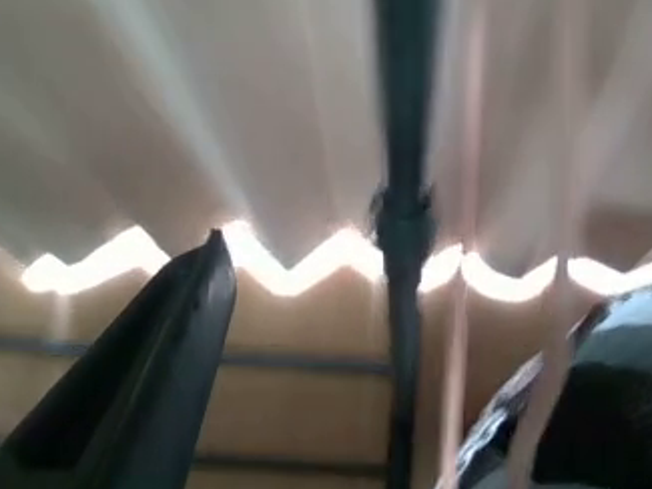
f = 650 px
From where this photo was taken, how far away is the spot at 267,1?
A) 0.586 m
B) 0.348 m
C) 0.987 m
Answer: A
From where this photo was taken, how far away is the spot at 354,429?
A) 1.023 m
B) 1.773 m
Answer: A
From where this photo was taken, how far away is the spot at 57,265?
A) 1.114 m
B) 2.237 m
C) 4.491 m
D) 0.555 m
Answer: A
